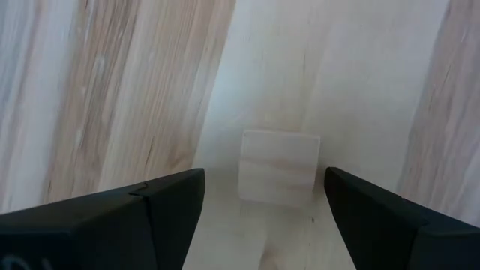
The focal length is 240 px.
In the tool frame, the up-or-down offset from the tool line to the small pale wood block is 12 mm up.
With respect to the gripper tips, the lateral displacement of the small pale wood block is 6 mm to the right.
